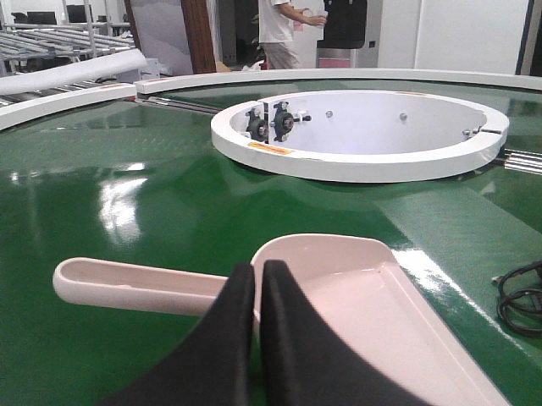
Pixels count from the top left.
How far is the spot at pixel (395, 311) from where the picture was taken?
35.7cm
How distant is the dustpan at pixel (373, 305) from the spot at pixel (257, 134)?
68.1cm
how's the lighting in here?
bright, with glare on the green surface
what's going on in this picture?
a pale pink dustpan lies on a shiny green surface in front of a round white tub with some small dark items in it, and part of a person is visible in the background.
